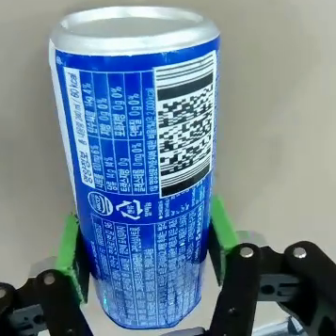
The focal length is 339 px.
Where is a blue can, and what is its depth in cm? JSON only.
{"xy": [138, 157], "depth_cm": 9.4}
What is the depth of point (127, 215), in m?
0.103
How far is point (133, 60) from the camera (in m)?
0.083
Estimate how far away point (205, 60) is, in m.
0.090
